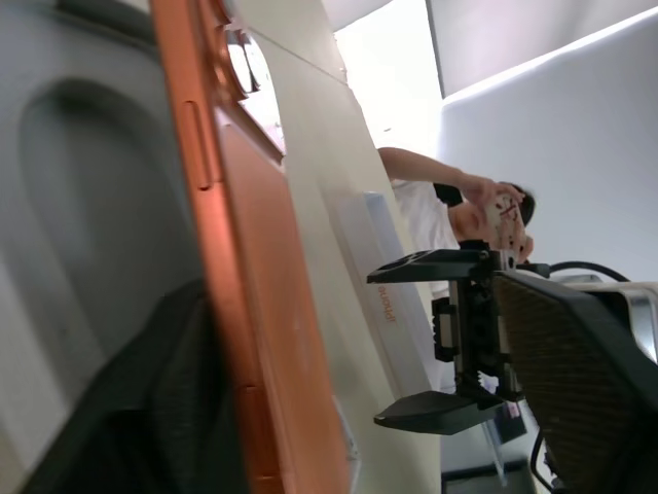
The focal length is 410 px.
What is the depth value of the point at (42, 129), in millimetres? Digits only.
95
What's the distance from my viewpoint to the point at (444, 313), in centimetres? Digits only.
24.9
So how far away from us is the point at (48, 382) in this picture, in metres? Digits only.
0.077
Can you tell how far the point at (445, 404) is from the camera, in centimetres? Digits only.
20.6
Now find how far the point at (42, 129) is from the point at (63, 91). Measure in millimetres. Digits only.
16
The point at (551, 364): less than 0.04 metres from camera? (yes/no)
No
